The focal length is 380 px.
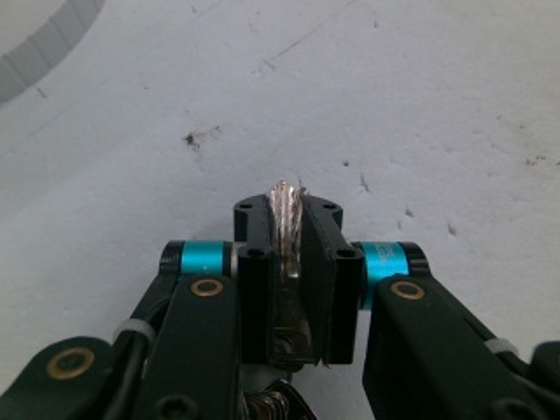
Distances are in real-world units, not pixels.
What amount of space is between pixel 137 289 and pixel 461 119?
4.85 inches

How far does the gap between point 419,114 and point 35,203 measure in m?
0.132

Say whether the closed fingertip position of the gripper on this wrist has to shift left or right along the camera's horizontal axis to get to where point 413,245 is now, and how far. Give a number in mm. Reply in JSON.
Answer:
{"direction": "right", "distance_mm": 28}

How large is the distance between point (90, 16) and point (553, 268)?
0.181 m

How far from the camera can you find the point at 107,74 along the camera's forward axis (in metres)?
0.131

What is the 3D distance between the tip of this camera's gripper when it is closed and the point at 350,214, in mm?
24

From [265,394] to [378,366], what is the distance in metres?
0.027

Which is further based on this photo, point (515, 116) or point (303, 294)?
point (515, 116)

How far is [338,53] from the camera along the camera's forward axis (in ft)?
0.474

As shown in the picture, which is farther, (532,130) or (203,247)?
(532,130)

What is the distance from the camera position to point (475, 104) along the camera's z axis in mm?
142

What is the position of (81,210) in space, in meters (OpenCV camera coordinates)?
(-0.062, 0.000, 0.113)

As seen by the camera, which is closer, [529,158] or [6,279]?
[6,279]

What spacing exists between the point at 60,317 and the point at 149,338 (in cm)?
5.6

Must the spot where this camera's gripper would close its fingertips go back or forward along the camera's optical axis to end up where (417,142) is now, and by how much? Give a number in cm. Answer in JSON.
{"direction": "forward", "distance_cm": 2.1}

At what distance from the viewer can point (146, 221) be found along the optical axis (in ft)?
0.376

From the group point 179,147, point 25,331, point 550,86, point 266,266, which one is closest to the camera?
point 266,266

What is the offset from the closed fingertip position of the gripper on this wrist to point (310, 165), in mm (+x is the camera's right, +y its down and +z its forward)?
(9, -21, 14)

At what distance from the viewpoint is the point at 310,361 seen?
8.5 centimetres

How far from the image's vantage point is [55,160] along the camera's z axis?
0.388 ft

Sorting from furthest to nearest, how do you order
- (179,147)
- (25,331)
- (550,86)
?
(550,86)
(179,147)
(25,331)

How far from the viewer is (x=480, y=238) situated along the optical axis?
124 millimetres

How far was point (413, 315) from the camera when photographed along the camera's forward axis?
65mm

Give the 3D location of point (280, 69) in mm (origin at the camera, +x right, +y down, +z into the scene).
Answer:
(0, -52, 139)

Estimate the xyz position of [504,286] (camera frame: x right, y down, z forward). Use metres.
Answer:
(0.067, 0.023, 0.120)

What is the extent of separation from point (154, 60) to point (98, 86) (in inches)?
0.88

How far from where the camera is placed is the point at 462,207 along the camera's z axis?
0.128 meters
